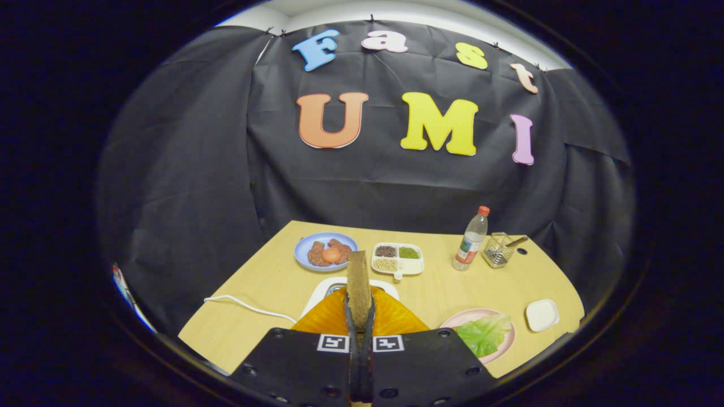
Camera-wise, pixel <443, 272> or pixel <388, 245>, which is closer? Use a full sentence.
Between pixel <443, 272> and pixel <388, 245>, the one closer to the camera is pixel <443, 272>.

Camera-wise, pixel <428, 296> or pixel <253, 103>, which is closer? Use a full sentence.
Between pixel <428, 296> and pixel <253, 103>, the one closer to the camera is pixel <428, 296>.

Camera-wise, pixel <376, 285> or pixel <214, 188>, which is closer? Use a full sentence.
Between pixel <376, 285> and pixel <214, 188>, the one closer to the camera is pixel <376, 285>.

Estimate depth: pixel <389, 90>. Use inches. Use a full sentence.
From where the picture was taken, pixel <389, 90> is about 25.2 inches away.

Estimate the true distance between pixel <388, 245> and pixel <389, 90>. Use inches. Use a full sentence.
As the crow flies, pixel <388, 245> to pixel <389, 90> is 29.3 inches.

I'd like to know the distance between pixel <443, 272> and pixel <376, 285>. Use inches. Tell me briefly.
Straight-line distance, pixel <443, 272> to pixel <376, 285>: 13.6 inches.

